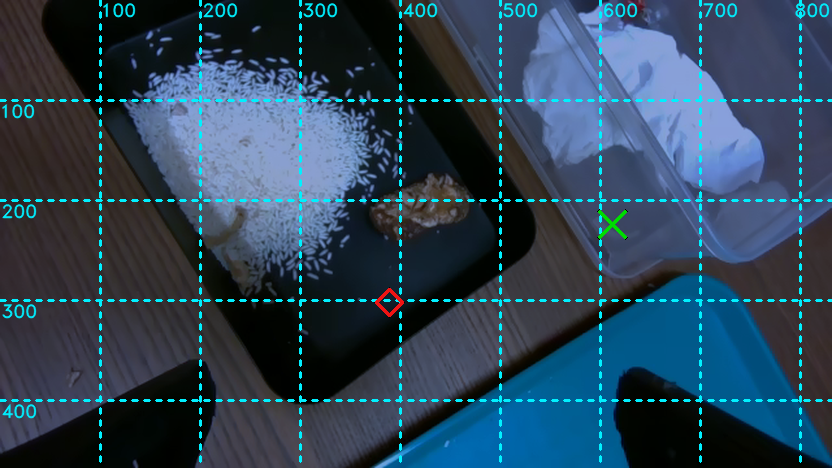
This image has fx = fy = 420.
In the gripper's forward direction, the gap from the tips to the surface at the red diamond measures 159 mm.
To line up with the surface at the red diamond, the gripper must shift left.
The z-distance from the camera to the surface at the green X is 296 mm.
